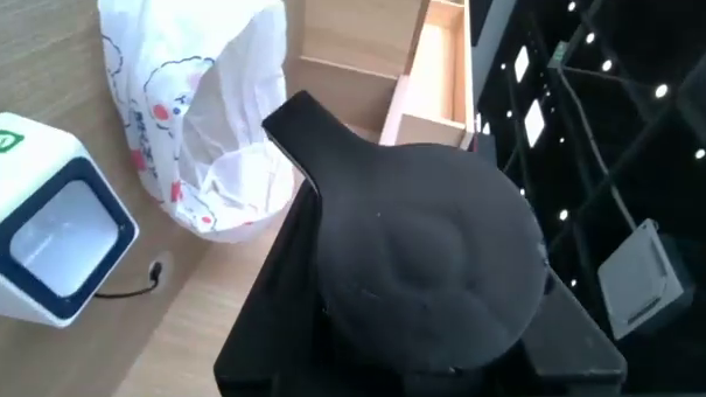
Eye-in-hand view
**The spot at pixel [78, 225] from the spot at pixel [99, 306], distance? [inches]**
Measured point to point, the spot at pixel [78, 225] and the spot at pixel [99, 306] are 7.6 inches apart.

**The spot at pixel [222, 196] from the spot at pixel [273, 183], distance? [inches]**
Measured point to point, the spot at pixel [222, 196] and the spot at pixel [273, 183] are 2.9 inches apart.

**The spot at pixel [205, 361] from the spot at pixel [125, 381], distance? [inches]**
Measured point to point, the spot at pixel [205, 361] and the spot at pixel [125, 381] are 3.8 inches apart.

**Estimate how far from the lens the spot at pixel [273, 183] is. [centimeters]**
Looking through the camera, the spot at pixel [273, 183] is about 56.0 centimeters away.

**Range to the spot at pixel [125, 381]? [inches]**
The distance from the camera to the spot at pixel [125, 381] is 18.7 inches.

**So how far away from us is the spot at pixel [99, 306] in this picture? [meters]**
The estimated depth of the spot at pixel [99, 306] from the camera is 0.414 meters.

